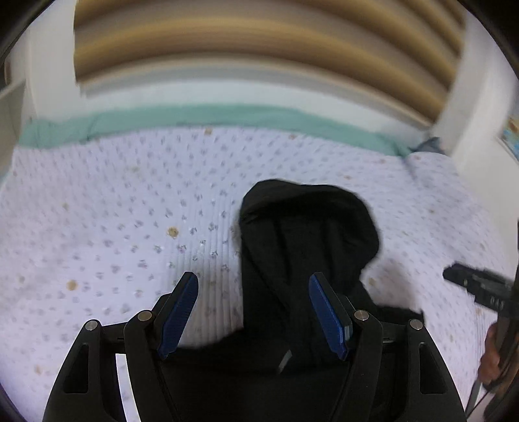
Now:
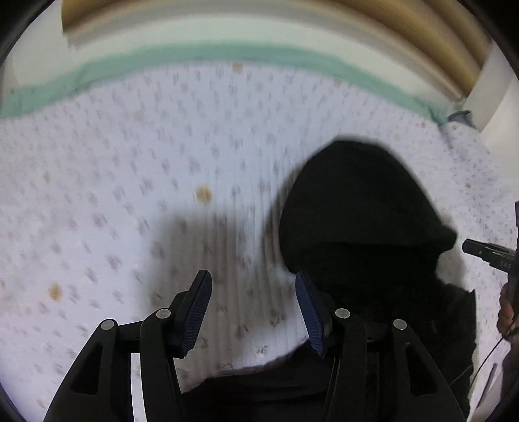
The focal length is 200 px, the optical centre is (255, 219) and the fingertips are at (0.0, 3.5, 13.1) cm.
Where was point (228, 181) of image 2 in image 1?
[191, 225]
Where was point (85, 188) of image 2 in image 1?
[97, 220]
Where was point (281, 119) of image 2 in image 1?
[238, 174]
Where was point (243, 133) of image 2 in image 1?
[206, 188]
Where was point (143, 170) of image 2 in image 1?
[137, 213]
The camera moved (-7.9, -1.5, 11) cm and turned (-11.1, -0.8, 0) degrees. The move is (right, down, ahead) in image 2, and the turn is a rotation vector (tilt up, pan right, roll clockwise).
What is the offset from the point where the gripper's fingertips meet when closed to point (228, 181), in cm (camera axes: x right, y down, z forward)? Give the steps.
Same point in image 1: (191, 225)
Lens distortion: too large to triangulate
Depth by eye ≈ 23.6 cm
Right of the camera = (x - centre x) * depth / focal length = (228 - 255) * 23.6 / 200 = -3.2 cm
Down from the camera = (y - centre y) * depth / focal length = (181 - 219) * 23.6 / 200 = -4.5 cm
From the fingertips = (right, down, depth) - fingertips = (-3.2, -4.5, 23.6) - (0.0, 3.5, 13.1) = (-3.2, -8.0, 10.5) cm
Would closing now pinch that exact spot? no
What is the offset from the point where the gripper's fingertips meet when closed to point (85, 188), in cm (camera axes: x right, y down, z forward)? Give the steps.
Same point in image 1: (97, 220)
Lens distortion: too large to triangulate
Depth by eye ≈ 19.8 cm
Right of the camera ≈ -23.3 cm
Down from the camera ≈ -4.2 cm
From the fingertips = (right, down, depth) - fingertips = (-23.3, -4.2, 19.8) - (0.0, 3.5, 13.1) = (-23.3, -7.7, 6.7) cm
Would closing now pinch that exact spot? no
